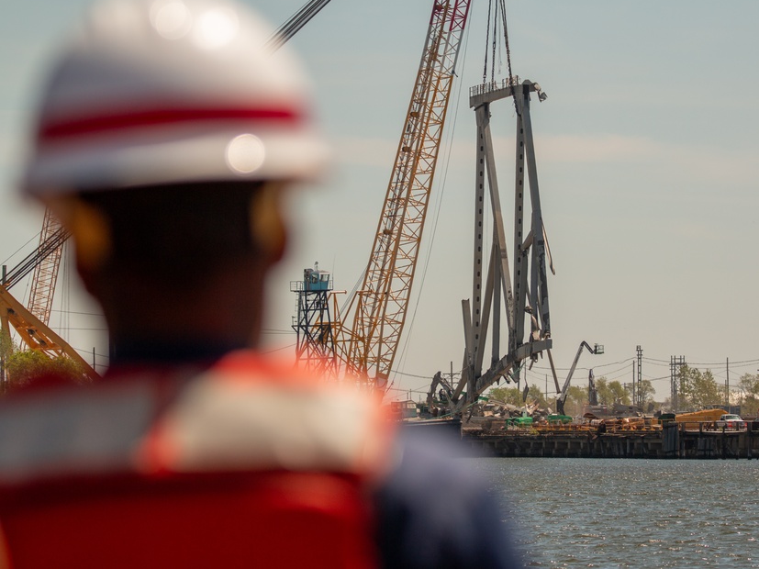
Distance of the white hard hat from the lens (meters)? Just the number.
1.72
